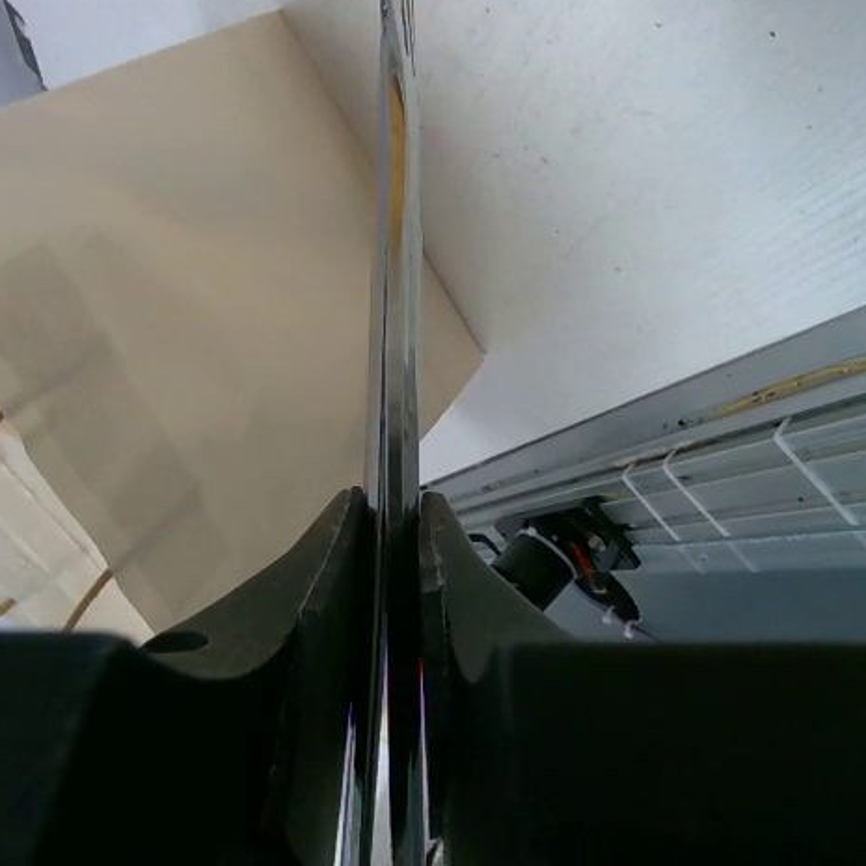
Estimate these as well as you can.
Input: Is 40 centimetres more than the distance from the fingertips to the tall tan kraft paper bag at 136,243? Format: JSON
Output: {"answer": true}
